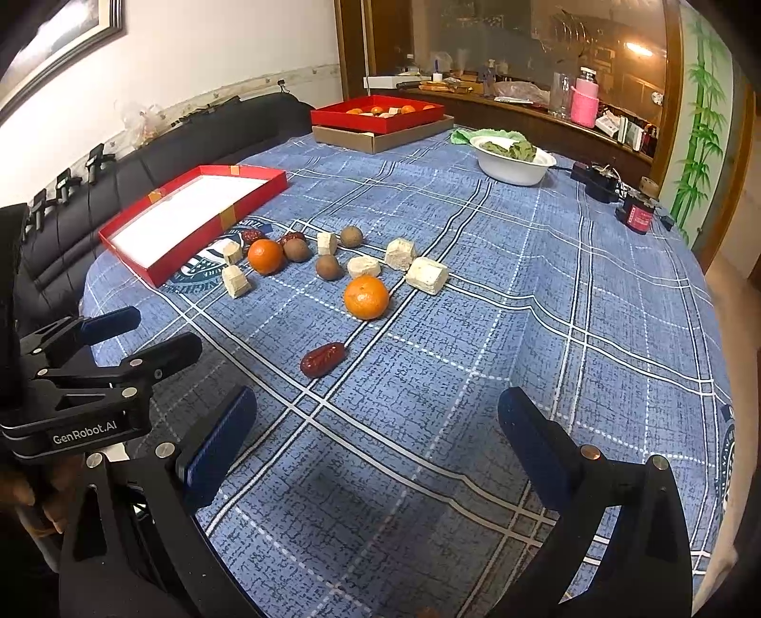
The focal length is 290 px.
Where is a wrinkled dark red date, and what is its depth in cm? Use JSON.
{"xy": [321, 361], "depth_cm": 18.7}
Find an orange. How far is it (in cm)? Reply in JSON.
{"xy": [365, 297], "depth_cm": 21.1}
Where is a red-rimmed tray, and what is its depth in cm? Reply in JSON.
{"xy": [334, 114], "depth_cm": 54.4}
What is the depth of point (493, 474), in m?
0.137
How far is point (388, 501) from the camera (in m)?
0.132
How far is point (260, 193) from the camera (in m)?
0.380
